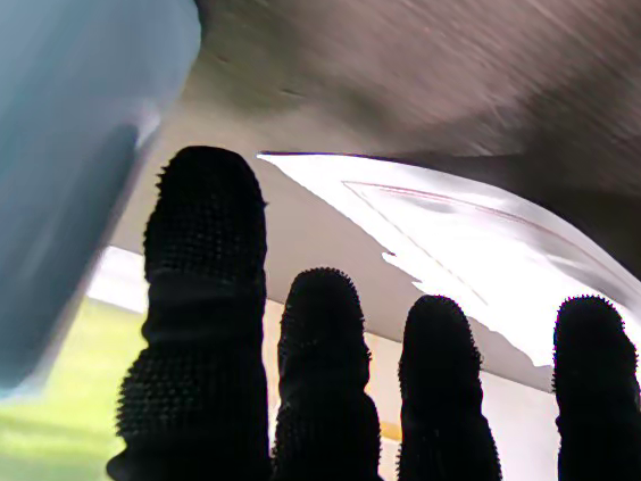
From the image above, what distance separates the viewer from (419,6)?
8.4cm

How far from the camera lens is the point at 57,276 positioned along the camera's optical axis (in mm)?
88

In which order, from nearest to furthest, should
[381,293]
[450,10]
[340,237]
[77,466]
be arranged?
1. [450,10]
2. [340,237]
3. [381,293]
4. [77,466]

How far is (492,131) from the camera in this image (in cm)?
11.0

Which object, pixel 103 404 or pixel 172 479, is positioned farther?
pixel 103 404

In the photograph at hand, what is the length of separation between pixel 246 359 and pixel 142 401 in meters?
0.014

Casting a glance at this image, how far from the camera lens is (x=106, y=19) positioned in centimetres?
8.6

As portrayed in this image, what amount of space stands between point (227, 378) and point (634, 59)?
7.1 centimetres

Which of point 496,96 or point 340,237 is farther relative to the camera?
point 340,237

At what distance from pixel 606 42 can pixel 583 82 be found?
0.40 inches

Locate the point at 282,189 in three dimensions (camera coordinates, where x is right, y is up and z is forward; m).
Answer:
(-0.009, 0.014, 0.174)

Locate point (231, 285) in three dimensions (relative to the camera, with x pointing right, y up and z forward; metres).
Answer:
(-0.012, -0.006, 0.090)

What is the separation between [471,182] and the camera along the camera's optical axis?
132mm

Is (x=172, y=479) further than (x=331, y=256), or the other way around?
(x=331, y=256)

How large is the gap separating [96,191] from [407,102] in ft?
0.174

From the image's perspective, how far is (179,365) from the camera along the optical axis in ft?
0.295

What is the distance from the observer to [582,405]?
107 mm

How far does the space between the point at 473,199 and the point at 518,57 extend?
0.171 ft

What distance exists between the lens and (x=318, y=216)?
189 mm

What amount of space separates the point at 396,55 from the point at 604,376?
0.069 meters

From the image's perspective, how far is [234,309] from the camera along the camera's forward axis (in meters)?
0.091

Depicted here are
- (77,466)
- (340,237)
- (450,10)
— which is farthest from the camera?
(77,466)

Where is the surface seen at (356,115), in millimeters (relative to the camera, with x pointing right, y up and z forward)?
(7, 24, 121)
